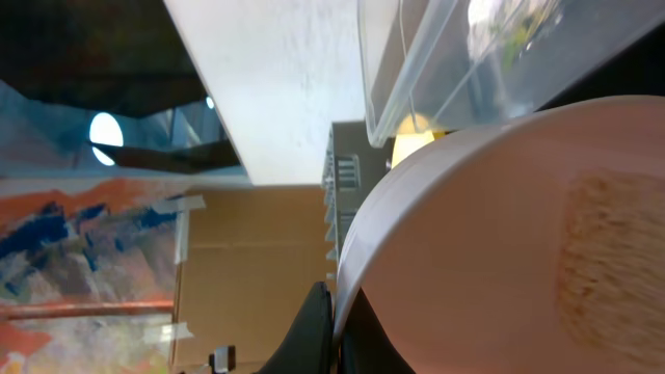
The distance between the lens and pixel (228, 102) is 0.767 m.
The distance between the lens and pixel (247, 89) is 0.721 m.
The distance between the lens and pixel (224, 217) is 1.273 m.
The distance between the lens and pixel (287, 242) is 1.249 m.
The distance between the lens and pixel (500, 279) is 0.136 m.
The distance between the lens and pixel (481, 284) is 0.136 m.
